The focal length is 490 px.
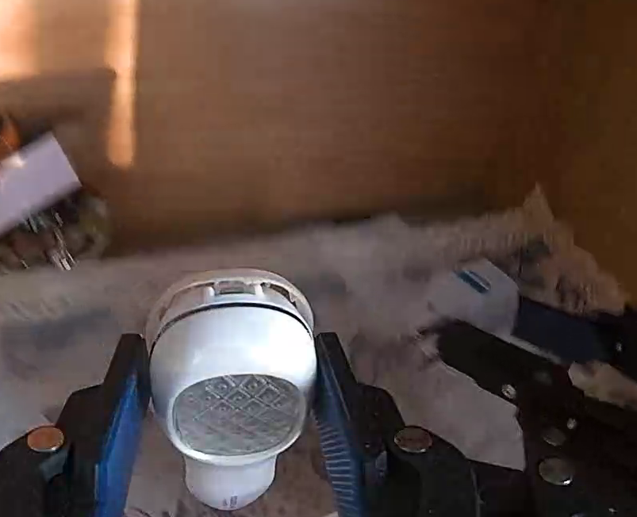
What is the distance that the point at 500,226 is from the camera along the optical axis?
457 mm

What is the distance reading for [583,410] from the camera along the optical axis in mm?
126

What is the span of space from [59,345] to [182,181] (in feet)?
0.548

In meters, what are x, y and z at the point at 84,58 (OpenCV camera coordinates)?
(-0.152, -0.133, 0.278)

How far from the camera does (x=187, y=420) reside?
97 millimetres

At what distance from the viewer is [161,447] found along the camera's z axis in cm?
22.8

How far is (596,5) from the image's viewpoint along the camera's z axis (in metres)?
0.349

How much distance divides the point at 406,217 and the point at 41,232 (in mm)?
324

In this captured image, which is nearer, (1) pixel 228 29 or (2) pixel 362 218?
(1) pixel 228 29

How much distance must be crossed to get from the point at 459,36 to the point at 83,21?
0.317m

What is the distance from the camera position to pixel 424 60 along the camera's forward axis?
0.401 metres

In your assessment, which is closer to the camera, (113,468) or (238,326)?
(113,468)

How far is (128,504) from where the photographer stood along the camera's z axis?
197 mm

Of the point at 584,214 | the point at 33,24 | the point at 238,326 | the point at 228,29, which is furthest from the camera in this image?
the point at 584,214

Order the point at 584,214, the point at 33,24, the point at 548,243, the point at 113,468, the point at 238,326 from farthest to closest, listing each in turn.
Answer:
the point at 548,243 > the point at 584,214 > the point at 33,24 > the point at 238,326 > the point at 113,468

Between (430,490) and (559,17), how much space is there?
1.538 feet

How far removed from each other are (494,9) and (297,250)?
0.292m

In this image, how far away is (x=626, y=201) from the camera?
367 mm

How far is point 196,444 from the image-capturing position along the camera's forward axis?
0.332ft

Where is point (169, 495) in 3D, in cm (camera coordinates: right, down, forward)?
(-6.7, 11.6, 20.7)

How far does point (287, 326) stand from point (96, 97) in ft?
0.890

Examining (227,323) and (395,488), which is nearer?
(395,488)

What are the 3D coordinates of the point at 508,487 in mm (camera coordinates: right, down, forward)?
(34, 39, 73)
